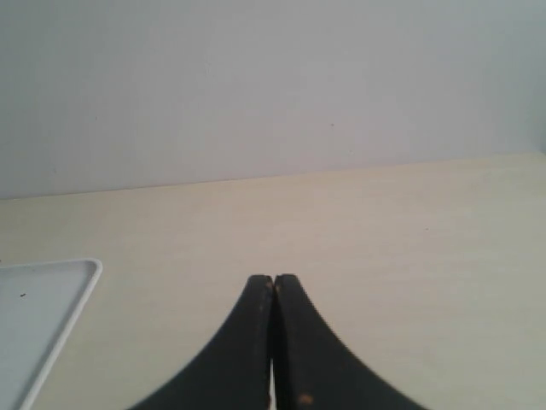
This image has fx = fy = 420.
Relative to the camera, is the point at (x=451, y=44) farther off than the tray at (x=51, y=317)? Yes.
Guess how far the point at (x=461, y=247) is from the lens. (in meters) The camera is 0.493 meters from the point at (x=461, y=247).
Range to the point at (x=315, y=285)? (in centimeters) 45.1 centimeters, roughly.
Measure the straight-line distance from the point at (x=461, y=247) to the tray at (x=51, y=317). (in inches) Estimated: 17.9 inches.
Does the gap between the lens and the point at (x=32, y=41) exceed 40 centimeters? Yes.
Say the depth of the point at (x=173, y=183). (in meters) The point at (x=173, y=183) sits about 0.690 meters away.
